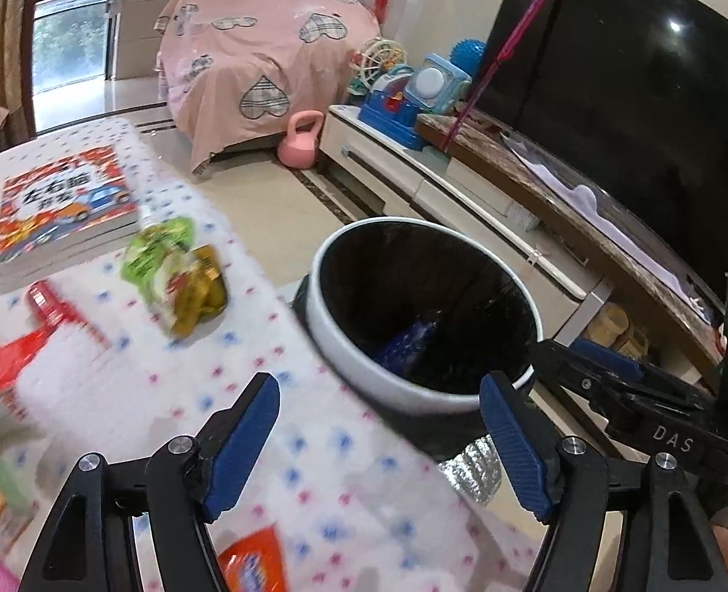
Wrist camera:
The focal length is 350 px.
**Based on this photo, what's the distance between the spot at pixel (651, 114) and the spot at pixel (574, 138)?
A: 114 mm
B: 172 mm
C: 257 mm**
C

**From the camera's point of view, is the spot at pixel (574, 138) more than 1900 mm away?
A: Yes
B: No**
B

**Tell me how far it is between the spot at pixel (592, 300) and the spot at pixel (444, 39).
A: 598 mm
B: 1183 mm**
B

**How much distance lies between the spot at pixel (429, 538) and the spot at pixel (669, 362), point to point?
A: 1052 mm
B: 558 mm
C: 156 mm
D: 295 mm**
A

**From the camera, how far is the spot at pixel (592, 300)?
A: 1512 mm
B: 3193 mm
C: 6743 mm
D: 716 mm**
D

**What's the depth of the spot at pixel (277, 261) in this frame?
A: 1969 mm
B: 1001 mm
C: 509 mm**
B

